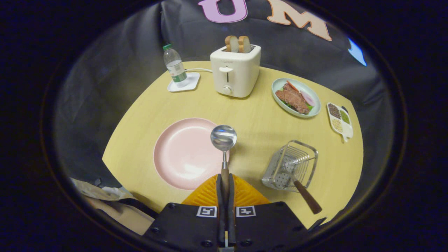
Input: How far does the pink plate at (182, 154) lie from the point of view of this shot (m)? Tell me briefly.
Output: The camera sees the pink plate at (182, 154) at a depth of 0.292 meters.
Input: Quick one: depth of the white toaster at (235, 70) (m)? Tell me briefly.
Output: The estimated depth of the white toaster at (235, 70) from the camera is 0.268 meters.
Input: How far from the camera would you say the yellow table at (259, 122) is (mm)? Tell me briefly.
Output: The camera sees the yellow table at (259, 122) at a depth of 329 millimeters.
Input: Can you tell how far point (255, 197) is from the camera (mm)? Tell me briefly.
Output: Along the camera's viewing axis, point (255, 197) is 83 millimeters out.
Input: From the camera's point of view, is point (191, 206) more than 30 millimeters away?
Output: yes
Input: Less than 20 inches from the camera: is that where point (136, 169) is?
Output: yes
